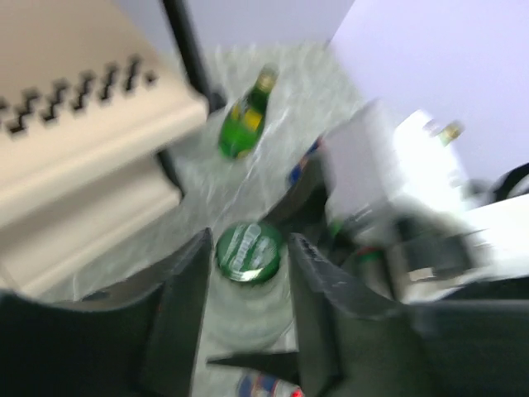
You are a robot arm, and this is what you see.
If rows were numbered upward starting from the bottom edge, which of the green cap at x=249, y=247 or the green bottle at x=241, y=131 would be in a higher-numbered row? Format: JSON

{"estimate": "the green bottle"}

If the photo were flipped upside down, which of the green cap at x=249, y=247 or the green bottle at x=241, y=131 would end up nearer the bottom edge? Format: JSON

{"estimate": "the green bottle"}

